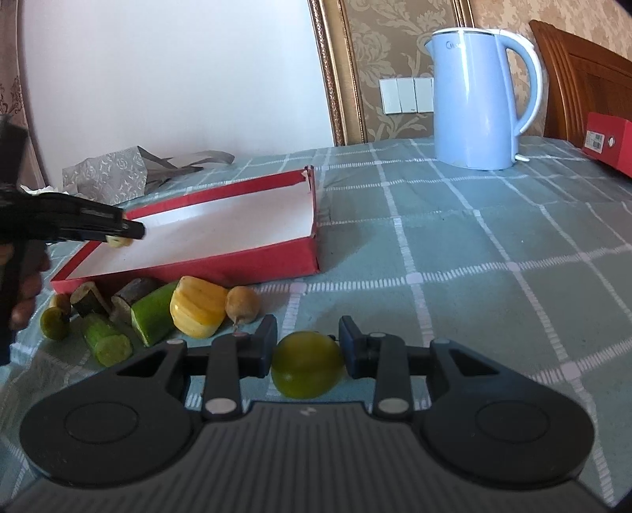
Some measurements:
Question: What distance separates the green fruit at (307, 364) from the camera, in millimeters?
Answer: 112 millimeters

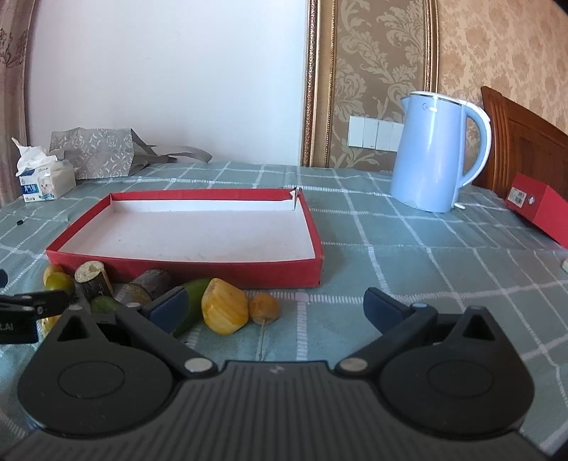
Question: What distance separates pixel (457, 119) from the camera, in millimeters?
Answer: 392 millimeters

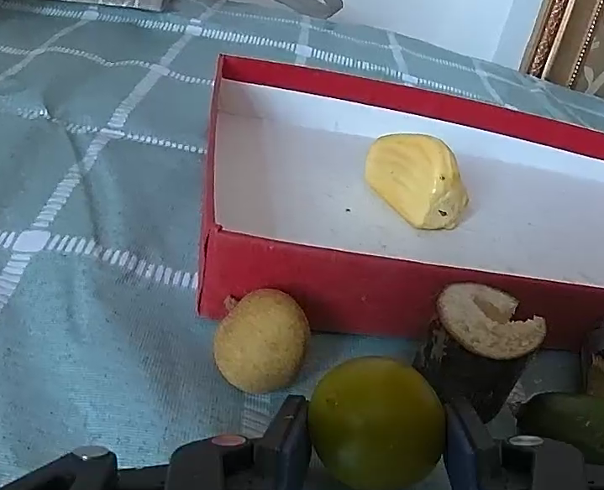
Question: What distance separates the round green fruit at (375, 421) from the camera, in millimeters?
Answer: 131 millimeters

